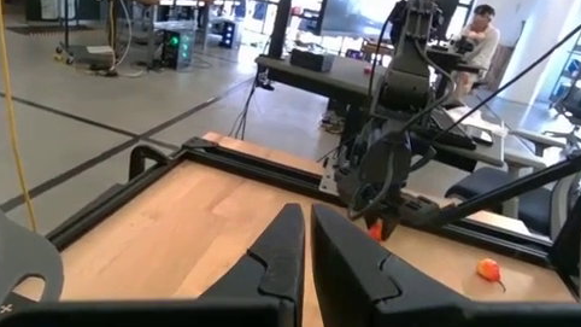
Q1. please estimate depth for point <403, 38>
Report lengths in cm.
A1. about 62.0 cm

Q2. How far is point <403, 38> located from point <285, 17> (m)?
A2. about 0.715 m

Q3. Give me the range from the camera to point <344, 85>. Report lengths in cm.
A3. about 115.5 cm

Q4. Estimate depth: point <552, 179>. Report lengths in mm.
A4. about 665 mm

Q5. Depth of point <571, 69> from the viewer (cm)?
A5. about 456.7 cm

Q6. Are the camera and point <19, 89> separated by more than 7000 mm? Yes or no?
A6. no

